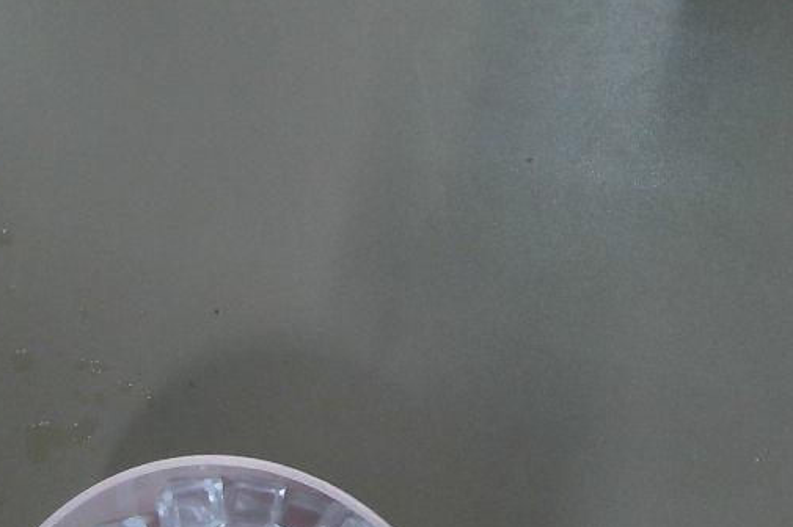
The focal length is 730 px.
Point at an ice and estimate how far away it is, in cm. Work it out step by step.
Position in the image: (252, 501)
Edge pixels: (225, 505), (280, 509)
Span in the image = √((280 - 225)² + (509 - 505)²) = 55 px
Actual span ≈ 2.3 cm
Distance from the camera = focal length · actual span / span in the image = 730 · 2.3 / 55 = 30.5 cm
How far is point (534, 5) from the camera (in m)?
0.363
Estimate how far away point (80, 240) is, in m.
0.392
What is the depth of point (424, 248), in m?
0.359
